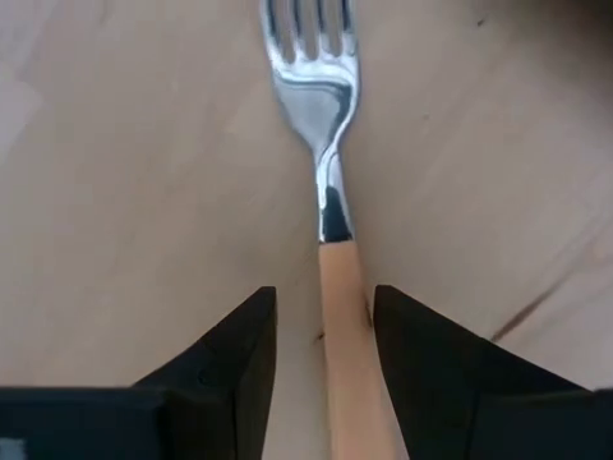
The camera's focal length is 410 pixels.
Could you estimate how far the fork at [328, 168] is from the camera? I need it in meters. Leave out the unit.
0.115

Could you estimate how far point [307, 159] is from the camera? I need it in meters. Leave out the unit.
0.118

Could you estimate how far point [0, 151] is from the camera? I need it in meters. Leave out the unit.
0.122

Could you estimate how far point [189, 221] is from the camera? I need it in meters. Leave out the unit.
0.121

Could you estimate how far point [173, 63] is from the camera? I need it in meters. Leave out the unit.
0.117

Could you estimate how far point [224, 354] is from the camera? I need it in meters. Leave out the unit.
0.067

